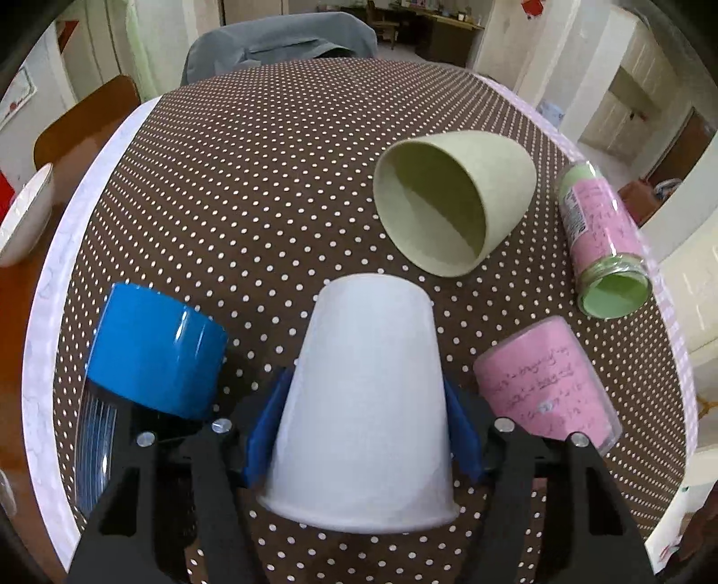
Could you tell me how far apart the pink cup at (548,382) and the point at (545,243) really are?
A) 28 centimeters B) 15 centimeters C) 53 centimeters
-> B
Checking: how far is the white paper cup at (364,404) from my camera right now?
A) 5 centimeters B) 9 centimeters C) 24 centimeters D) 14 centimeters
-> B
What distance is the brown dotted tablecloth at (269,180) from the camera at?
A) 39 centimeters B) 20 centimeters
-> B
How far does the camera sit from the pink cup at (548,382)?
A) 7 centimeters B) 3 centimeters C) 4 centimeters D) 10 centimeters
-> D
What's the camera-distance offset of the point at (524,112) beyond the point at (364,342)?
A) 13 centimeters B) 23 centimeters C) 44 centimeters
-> B
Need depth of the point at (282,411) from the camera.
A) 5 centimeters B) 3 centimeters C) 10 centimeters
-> C
